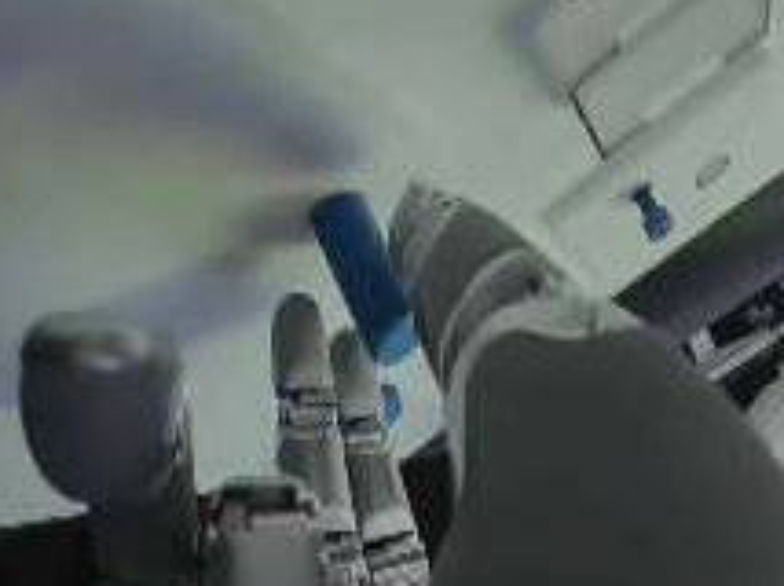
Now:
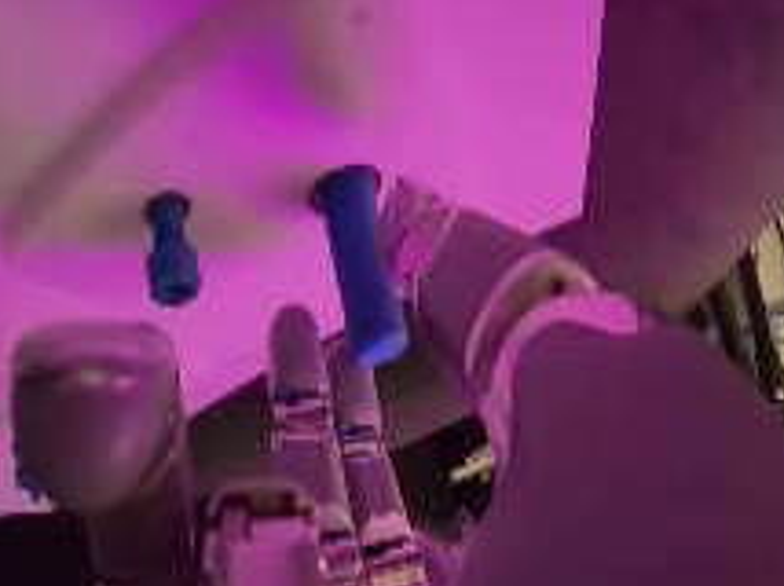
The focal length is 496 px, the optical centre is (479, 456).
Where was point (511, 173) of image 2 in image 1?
[774, 142]
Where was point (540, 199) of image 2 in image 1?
[783, 153]
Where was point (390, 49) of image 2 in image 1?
[745, 96]
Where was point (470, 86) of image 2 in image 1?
[769, 103]
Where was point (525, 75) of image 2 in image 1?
out of view
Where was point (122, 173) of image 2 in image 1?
[629, 173]
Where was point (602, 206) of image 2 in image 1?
out of view
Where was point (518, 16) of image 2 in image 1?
out of view
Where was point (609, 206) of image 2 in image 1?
out of view
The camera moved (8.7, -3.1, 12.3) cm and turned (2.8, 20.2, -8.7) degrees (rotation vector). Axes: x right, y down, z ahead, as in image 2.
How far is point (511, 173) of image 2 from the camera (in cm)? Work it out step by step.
Match in image 1: (774, 142)
Lens distortion: too large to triangulate
Estimated depth ≈ 17.3 cm
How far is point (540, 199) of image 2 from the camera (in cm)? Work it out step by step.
Match in image 1: (783, 153)
Lens distortion: too large to triangulate
Estimated depth ≈ 20.2 cm
